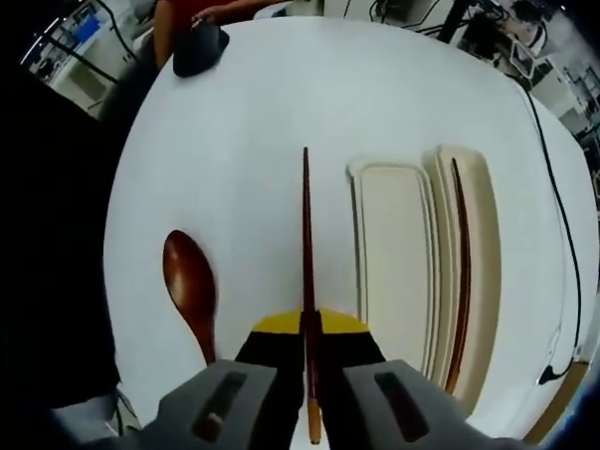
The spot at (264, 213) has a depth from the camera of 136 millimetres.
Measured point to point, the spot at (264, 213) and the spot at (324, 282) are 58 millimetres apart.
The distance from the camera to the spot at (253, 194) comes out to 138 millimetres.
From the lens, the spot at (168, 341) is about 123 millimetres away.
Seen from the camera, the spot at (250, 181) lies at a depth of 140 millimetres.
